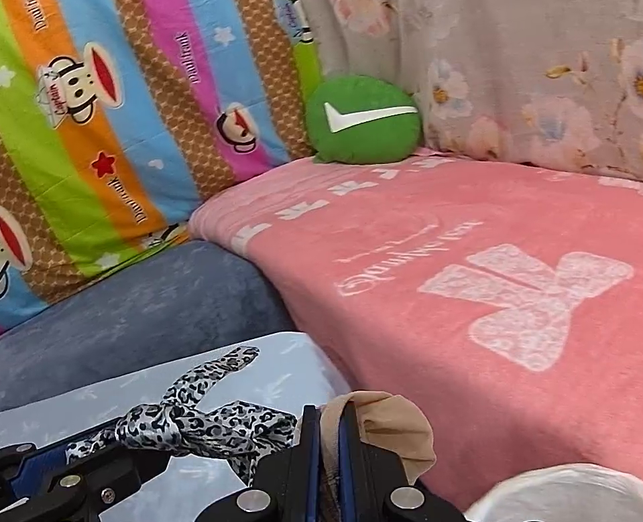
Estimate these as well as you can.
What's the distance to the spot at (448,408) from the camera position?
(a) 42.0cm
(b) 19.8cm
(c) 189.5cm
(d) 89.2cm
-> (a)
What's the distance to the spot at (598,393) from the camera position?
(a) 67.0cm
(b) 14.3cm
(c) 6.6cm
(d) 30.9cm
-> (d)
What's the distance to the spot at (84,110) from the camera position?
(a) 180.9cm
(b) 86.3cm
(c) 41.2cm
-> (b)
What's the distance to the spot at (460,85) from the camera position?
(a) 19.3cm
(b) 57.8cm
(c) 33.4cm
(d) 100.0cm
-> (d)
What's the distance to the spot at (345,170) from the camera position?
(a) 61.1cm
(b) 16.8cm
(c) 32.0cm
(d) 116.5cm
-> (d)
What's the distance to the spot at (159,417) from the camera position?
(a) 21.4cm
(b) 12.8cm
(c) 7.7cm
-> (b)
